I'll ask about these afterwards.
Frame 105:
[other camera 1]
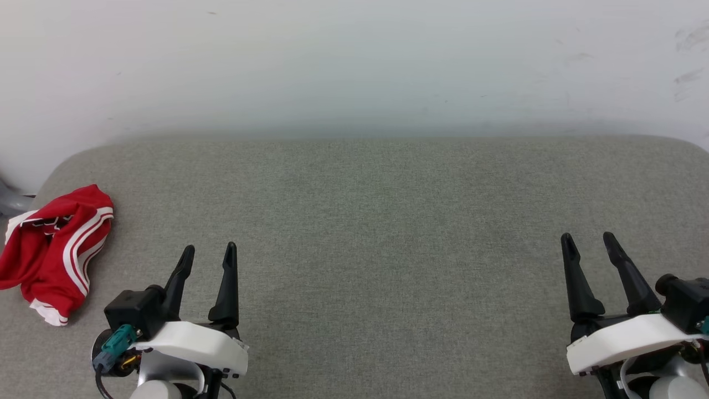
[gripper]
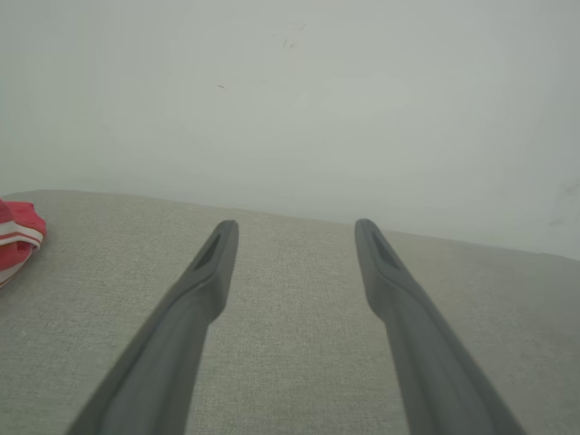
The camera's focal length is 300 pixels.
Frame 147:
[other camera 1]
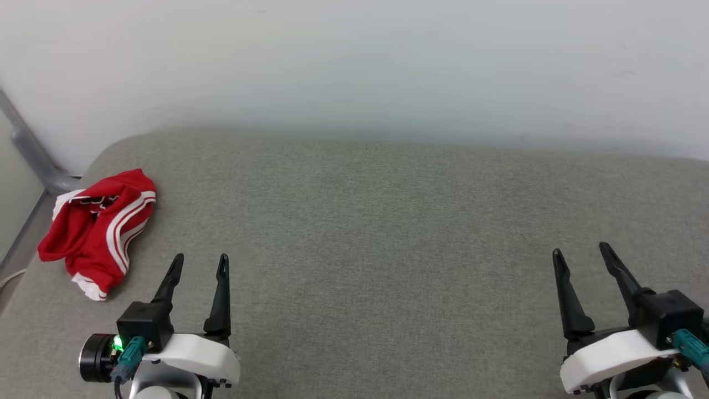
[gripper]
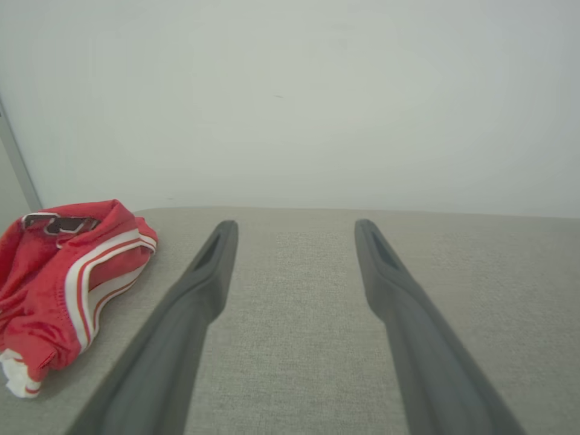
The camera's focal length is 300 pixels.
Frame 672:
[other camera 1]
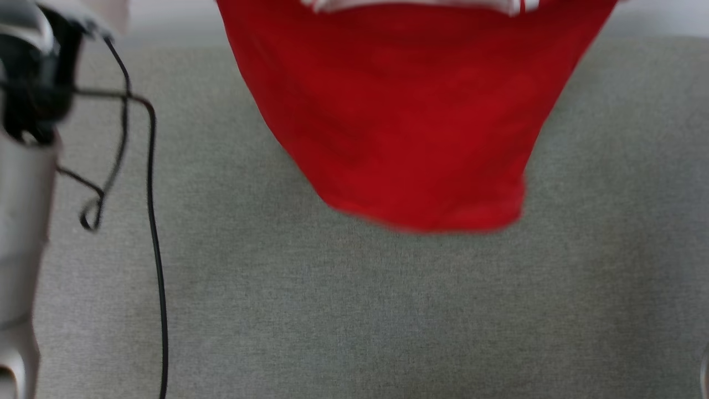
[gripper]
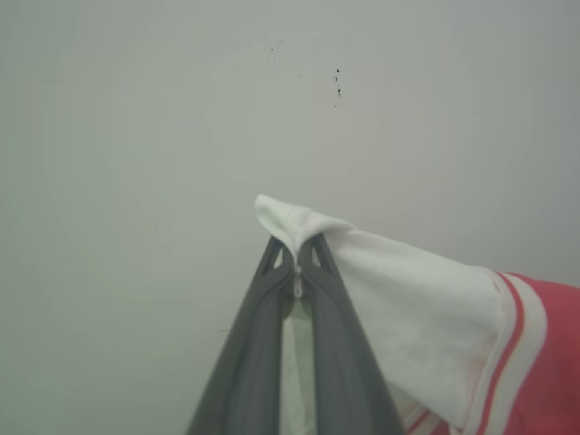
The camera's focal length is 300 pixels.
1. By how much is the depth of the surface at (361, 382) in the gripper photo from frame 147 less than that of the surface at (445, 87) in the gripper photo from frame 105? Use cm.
32.1 cm.
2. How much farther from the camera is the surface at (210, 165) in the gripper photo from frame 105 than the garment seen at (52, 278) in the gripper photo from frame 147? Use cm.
35.8 cm.
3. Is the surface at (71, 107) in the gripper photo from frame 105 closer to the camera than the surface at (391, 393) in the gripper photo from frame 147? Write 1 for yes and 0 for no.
0
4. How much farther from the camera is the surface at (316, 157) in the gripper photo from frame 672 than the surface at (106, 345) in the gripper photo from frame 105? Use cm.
18.2 cm.
